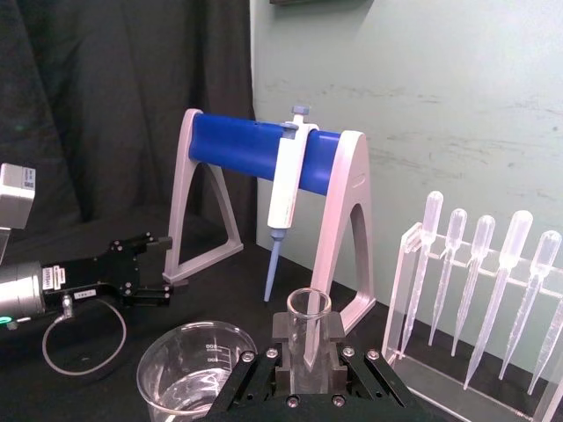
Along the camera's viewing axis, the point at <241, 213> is 1100 mm out.
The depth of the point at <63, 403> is 373 mm.
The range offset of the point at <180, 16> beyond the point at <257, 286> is 207 mm.
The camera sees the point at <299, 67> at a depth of 858 mm.
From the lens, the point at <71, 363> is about 420 mm away.
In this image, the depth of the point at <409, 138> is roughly 733 mm.
